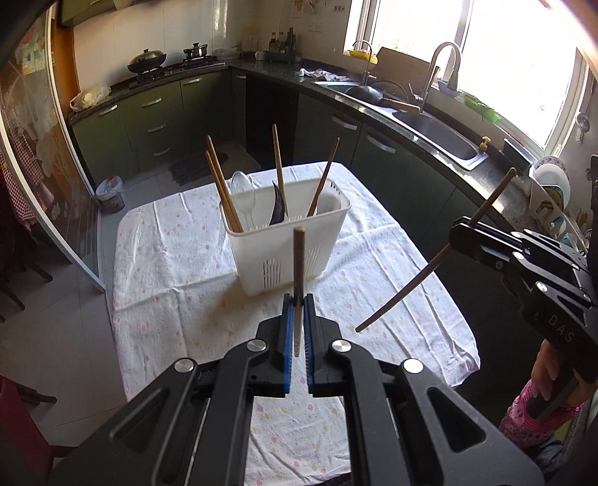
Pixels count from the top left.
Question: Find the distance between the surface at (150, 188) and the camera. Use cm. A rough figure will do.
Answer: 151

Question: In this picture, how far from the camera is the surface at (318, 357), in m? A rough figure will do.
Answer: 0.08

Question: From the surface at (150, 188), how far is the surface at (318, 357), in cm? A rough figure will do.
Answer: 191

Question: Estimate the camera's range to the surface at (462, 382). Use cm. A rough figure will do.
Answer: 27

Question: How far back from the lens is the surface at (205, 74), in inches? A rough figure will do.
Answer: 49

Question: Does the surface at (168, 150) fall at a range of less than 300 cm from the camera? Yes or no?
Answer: Yes

